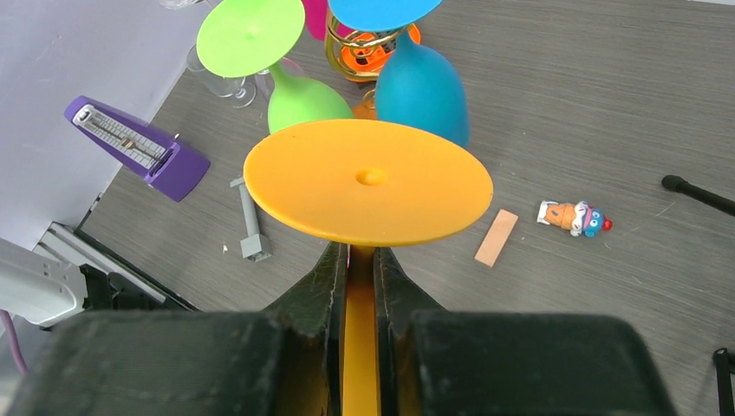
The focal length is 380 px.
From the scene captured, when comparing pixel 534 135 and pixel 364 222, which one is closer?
pixel 364 222

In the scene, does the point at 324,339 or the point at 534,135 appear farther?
the point at 534,135

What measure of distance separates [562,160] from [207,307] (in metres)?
0.560

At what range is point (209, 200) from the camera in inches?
25.42

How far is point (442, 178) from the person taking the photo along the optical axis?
0.118 meters

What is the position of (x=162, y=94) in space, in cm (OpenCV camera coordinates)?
(-46.7, -25.8, 83.8)

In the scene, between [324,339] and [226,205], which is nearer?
[324,339]

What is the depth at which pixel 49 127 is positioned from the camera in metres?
0.675

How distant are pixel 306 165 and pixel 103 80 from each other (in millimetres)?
821

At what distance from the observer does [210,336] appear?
3.4 centimetres

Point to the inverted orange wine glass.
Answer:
(368, 180)

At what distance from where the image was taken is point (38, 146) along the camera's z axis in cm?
67.1

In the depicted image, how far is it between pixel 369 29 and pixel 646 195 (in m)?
0.431

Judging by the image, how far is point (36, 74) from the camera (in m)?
0.633

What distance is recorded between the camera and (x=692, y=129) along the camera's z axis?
46.8 centimetres

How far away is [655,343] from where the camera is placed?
0.408 m

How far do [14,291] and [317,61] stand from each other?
540 mm

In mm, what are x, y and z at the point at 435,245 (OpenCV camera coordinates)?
(90, 50, 511)
